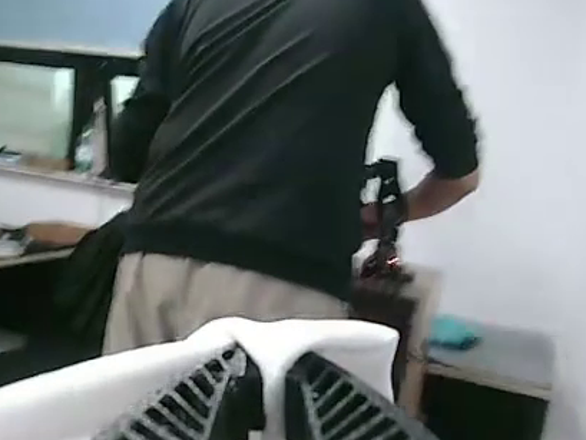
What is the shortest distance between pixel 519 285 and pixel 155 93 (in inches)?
56.95

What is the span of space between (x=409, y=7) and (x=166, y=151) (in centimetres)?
38.9

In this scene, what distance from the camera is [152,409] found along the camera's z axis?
105 millimetres

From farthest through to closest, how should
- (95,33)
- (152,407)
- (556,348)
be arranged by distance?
(95,33) → (556,348) → (152,407)

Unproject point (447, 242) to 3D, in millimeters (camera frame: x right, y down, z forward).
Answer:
(502, 75, 2099)

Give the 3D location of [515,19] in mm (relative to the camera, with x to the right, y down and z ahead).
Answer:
(672, -607, 1980)

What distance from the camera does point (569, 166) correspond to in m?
1.961

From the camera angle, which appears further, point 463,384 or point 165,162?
point 463,384

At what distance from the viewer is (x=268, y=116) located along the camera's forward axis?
85.8 centimetres

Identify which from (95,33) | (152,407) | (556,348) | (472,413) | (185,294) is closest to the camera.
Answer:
(152,407)

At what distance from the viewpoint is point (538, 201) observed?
6.564 feet

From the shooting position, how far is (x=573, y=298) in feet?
6.518

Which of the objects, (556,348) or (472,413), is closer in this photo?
(472,413)

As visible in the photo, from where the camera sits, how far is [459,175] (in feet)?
3.509

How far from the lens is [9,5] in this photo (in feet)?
8.239

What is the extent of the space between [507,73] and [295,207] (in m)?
1.385

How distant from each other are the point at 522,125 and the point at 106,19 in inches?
58.62

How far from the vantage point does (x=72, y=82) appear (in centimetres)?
242.5

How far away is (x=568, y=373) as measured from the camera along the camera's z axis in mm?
2089

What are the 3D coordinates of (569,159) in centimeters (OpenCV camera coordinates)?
(83.4, -18.1, 195.9)

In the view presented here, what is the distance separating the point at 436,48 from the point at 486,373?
3.441 feet

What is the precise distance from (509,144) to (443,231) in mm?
339
